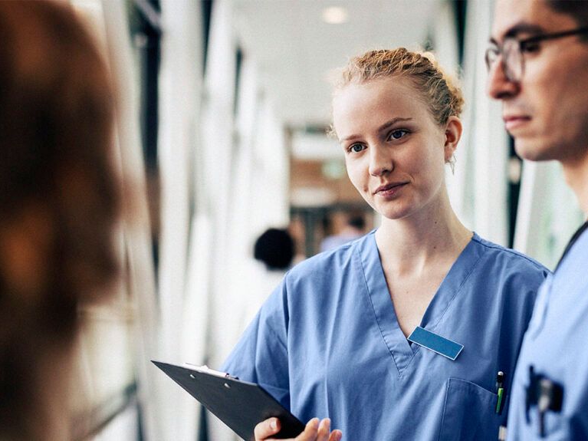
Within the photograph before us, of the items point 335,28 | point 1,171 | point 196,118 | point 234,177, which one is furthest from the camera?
point 234,177

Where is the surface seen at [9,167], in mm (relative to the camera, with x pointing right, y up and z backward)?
(-199, 37, -481)

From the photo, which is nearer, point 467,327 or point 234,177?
point 467,327

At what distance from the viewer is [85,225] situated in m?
0.52

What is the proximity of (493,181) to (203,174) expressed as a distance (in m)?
1.76

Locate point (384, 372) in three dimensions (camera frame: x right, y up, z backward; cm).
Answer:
(15, -26, -116)

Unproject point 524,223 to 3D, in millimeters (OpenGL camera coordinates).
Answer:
(864, -11, -2584)

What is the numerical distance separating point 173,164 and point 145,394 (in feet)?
3.61

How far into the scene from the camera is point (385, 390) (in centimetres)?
115

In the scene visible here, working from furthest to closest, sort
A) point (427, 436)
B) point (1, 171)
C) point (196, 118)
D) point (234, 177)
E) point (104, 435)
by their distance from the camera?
1. point (234, 177)
2. point (196, 118)
3. point (104, 435)
4. point (427, 436)
5. point (1, 171)

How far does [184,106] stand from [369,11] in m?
2.12

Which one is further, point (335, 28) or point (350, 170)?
point (335, 28)

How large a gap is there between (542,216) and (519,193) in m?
0.65

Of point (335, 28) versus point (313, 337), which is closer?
point (313, 337)

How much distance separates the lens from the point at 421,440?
3.62 ft

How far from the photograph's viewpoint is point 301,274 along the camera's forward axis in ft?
4.26

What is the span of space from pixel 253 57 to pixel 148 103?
3194 millimetres

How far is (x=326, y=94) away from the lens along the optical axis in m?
7.84

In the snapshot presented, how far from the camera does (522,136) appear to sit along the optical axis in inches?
27.5

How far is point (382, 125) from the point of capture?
1206mm

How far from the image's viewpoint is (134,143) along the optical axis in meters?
1.94

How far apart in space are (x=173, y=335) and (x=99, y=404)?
8.15ft

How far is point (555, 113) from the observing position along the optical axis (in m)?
0.67
